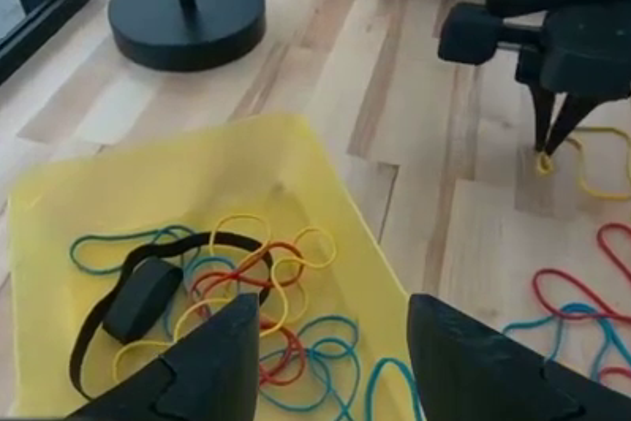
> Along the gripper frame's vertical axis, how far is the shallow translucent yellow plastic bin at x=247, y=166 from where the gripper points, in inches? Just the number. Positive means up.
-1.1
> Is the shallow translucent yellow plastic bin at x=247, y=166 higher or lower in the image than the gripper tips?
higher
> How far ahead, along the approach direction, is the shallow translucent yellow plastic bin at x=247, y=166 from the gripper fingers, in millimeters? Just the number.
257
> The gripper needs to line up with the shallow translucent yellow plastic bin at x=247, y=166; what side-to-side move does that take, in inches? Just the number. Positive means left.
1.6
